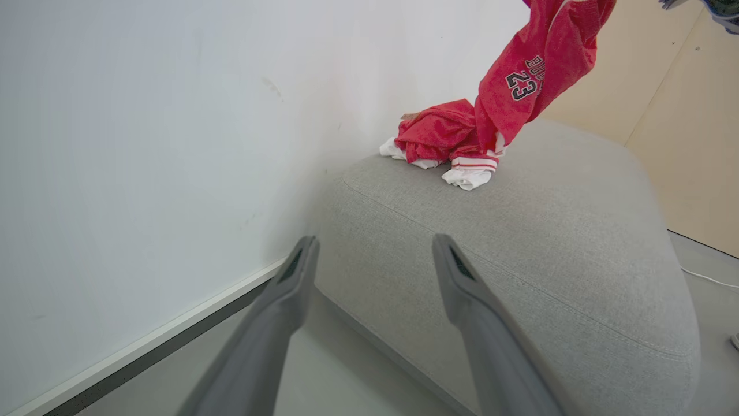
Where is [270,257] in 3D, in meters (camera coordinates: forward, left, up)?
(0.611, 0.217, -0.081)

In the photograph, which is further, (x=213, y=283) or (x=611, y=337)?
(x=213, y=283)

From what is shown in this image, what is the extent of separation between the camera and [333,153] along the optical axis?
62.3cm

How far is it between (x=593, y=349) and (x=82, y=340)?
645 millimetres

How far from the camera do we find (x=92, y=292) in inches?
13.96

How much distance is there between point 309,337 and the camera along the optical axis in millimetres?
575

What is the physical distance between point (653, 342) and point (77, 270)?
2.191 ft

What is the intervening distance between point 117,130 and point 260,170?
0.204m

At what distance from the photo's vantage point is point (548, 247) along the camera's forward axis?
351 millimetres

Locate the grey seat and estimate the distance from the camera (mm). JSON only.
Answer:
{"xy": [520, 260], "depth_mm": 341}

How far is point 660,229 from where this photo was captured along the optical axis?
1.374 ft

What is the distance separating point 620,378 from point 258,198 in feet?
1.835

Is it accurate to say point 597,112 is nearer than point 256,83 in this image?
No

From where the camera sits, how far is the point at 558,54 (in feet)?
1.052

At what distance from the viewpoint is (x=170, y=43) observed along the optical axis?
310mm

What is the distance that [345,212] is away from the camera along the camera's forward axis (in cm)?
44.4

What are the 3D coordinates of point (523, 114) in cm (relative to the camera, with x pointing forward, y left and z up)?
(36.5, -20.1, 14.0)

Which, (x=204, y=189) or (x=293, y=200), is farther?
(x=293, y=200)
